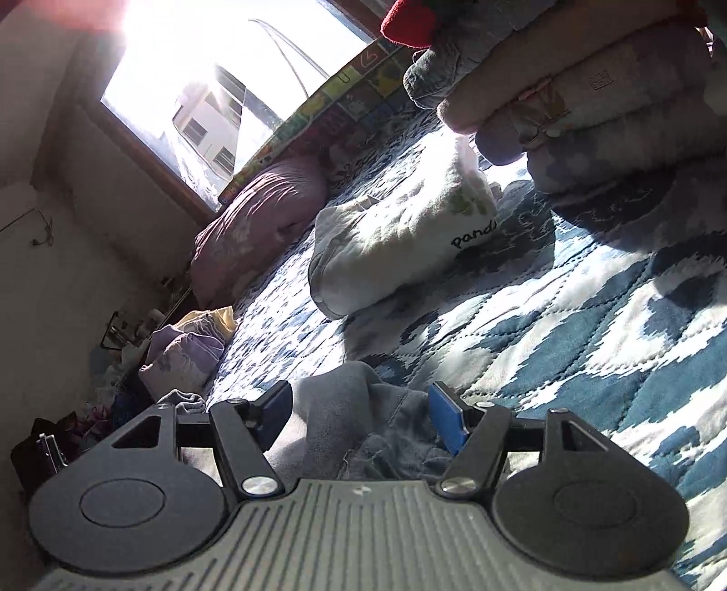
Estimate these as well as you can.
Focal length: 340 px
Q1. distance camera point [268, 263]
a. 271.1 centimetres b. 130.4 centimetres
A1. b.

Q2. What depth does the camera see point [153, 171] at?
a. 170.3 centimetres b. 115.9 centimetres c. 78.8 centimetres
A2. a.

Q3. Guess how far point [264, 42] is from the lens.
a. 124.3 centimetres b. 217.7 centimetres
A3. a.

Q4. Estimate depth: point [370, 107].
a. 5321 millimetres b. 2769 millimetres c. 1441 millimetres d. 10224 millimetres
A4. c.

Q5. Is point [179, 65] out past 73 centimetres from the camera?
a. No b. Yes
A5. b.

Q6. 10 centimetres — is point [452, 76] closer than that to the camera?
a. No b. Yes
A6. a.

